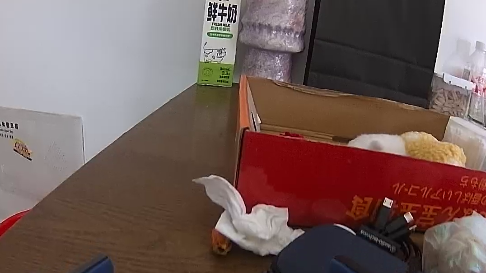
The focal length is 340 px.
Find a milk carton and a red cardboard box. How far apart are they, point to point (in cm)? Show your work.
Milk carton: at (220, 32), depth ≈ 63.7 cm
Red cardboard box: at (360, 190), depth ≈ 23.2 cm
Offset in the image plane ≈ 31.7 cm
Depth offset = 63.7 − 23.2 = 40.5 cm
Distance = √(offset in the image plane² + depth offset²) = √(31.7² + 40.5²) = 51.4 cm
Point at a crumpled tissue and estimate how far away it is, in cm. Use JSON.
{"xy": [251, 221], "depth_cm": 20.9}
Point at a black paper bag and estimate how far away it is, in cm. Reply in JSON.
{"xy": [378, 32], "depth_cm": 56.0}
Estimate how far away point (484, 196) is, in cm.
22.7
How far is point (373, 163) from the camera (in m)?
0.221
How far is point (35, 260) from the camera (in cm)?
18.9
